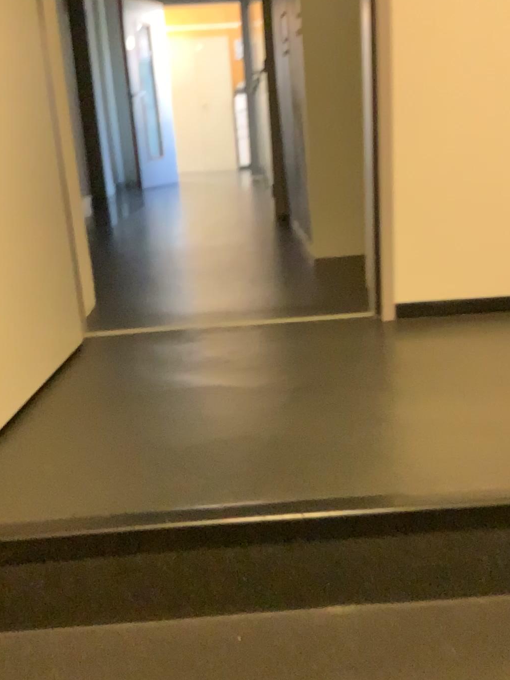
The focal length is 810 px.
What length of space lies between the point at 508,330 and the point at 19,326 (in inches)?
50.5

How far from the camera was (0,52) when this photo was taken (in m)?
1.77

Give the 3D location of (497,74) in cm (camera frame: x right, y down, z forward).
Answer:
(67, -74, 225)

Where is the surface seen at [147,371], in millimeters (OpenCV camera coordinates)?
(-270, 81, 2039)

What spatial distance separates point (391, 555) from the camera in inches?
49.3

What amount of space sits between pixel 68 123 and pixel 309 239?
1634mm

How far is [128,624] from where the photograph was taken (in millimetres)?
1269

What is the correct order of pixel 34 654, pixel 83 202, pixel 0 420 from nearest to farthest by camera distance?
pixel 34 654
pixel 0 420
pixel 83 202

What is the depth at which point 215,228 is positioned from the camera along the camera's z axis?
467cm

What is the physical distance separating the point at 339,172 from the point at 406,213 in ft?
4.91

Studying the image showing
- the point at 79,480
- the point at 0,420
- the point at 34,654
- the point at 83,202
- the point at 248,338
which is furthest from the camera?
the point at 83,202

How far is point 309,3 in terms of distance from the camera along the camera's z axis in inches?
137

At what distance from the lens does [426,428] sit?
5.05 feet

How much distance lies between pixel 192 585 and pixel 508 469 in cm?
56

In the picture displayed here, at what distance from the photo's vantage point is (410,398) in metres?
1.71

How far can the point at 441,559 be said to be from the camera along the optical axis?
49.3 inches

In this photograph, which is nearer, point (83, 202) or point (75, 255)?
point (75, 255)

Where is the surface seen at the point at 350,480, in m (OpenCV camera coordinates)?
(0.16, 0.24, 1.34)

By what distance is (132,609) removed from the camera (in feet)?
4.19

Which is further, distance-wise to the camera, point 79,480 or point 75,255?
point 75,255

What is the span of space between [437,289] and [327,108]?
164cm

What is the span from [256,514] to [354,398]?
1.78ft

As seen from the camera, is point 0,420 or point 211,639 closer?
point 211,639
